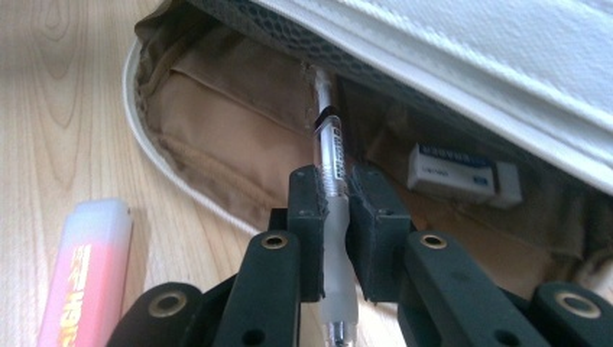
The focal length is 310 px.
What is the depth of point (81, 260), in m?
0.12
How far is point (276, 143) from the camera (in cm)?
14.8
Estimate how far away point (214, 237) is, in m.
0.14
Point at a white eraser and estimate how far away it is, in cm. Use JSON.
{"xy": [451, 175], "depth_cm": 12.7}
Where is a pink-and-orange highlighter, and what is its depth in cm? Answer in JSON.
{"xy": [81, 317], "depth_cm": 11.2}
